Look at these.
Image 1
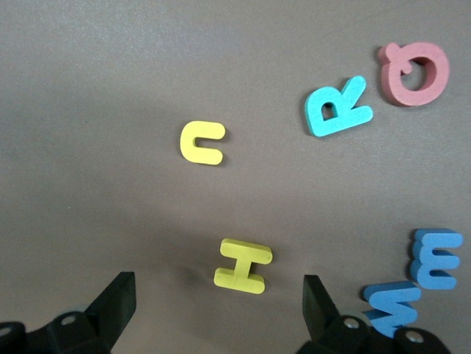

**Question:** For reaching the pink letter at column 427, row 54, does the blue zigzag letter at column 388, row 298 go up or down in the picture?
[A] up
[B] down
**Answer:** [A] up

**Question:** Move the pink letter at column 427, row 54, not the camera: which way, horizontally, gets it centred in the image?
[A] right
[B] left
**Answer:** [B] left

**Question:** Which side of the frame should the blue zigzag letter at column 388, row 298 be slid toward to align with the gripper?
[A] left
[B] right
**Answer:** [A] left

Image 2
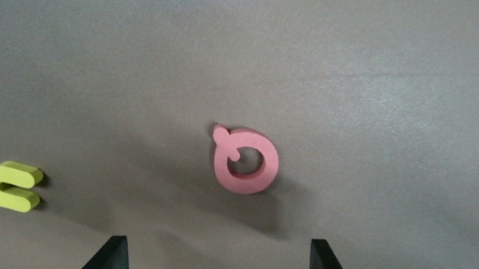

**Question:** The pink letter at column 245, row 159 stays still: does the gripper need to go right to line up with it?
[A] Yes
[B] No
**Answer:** [A] Yes

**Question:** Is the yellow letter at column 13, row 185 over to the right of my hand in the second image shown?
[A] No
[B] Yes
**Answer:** [A] No

